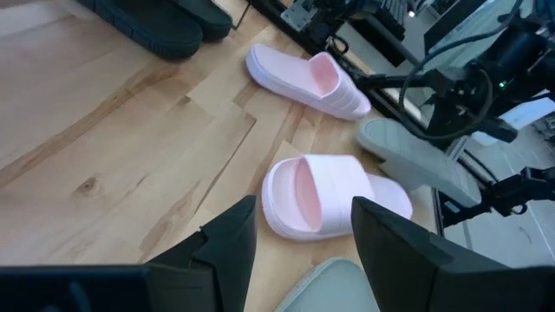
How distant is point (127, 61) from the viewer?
314 millimetres

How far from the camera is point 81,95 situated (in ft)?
0.862

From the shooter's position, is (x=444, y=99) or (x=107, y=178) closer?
(x=107, y=178)

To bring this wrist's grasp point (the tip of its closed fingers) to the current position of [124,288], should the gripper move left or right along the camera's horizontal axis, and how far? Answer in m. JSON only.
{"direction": "left", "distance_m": 0.029}

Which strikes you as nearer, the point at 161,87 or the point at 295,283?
the point at 295,283

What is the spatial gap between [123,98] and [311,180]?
0.216 metres

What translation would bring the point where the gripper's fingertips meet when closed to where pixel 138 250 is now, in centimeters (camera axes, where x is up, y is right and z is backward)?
(-5.4, -12.2, -11.0)

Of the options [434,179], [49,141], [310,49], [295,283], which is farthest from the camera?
[310,49]

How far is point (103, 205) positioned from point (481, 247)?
118.97 inches

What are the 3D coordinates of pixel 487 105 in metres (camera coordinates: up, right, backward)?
(0.080, 0.314, -0.420)

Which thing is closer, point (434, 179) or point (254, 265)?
point (254, 265)

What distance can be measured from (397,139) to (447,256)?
0.444 m

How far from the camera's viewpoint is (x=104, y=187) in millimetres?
231

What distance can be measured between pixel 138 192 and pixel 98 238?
48mm

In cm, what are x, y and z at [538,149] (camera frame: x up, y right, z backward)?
(16.3, 475.4, -511.4)

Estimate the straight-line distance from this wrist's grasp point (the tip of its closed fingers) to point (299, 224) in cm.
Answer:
19.2

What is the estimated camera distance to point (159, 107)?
30.5 centimetres

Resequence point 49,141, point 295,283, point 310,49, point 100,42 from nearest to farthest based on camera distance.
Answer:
point 49,141, point 295,283, point 100,42, point 310,49

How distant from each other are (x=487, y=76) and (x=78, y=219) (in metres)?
0.535

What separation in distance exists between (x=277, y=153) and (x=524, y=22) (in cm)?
39.4

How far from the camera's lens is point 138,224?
230 millimetres

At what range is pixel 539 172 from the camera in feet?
2.087

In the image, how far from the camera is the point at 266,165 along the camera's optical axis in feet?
1.137

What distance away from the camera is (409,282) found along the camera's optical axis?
0.068 metres

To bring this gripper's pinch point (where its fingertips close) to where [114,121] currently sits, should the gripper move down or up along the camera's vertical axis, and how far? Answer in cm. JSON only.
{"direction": "up", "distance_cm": 5.4}

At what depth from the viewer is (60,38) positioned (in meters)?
0.283

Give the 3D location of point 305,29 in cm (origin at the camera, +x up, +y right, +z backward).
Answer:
(26.3, 5.3, -57.3)
